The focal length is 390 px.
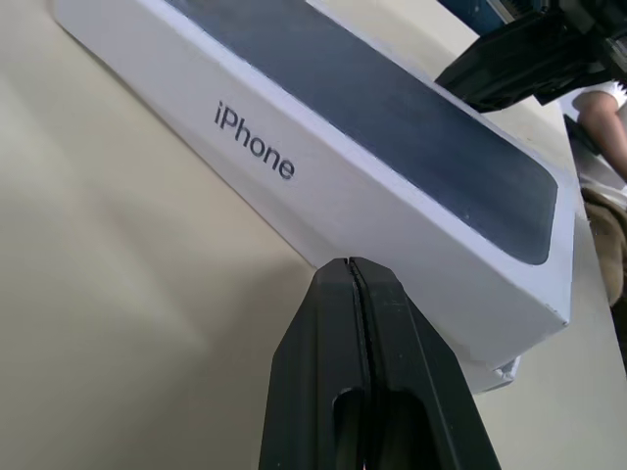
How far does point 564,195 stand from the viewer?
13.6 cm

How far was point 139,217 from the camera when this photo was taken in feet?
0.326

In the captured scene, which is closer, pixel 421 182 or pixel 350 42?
pixel 421 182

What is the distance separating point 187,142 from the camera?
0.119 m

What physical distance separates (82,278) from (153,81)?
0.064m

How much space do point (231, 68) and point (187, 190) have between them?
0.036 meters

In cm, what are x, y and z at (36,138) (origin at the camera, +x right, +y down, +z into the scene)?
(-7.1, -2.6, 9.8)

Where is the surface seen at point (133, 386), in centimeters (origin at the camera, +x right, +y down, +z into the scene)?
(-3.6, 3.0, 7.7)

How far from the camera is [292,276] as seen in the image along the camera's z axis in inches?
4.41

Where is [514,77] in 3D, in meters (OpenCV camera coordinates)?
(0.088, -0.071, 0.168)

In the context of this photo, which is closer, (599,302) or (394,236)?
(394,236)

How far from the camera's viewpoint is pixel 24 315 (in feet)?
0.245

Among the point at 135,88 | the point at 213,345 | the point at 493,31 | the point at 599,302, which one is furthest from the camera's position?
the point at 599,302

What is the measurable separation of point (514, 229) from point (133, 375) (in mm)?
96

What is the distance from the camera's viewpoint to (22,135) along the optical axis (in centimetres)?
9.7

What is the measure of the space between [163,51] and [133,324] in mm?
76

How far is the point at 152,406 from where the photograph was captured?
0.076 metres

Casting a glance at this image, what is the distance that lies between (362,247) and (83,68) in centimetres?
10.3

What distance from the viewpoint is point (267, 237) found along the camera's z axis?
115mm

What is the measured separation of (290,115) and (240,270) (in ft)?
0.140

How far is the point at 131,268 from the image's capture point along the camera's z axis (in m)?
0.091

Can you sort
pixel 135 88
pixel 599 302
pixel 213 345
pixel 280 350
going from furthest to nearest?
1. pixel 599 302
2. pixel 135 88
3. pixel 213 345
4. pixel 280 350

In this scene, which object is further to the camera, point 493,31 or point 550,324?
point 493,31
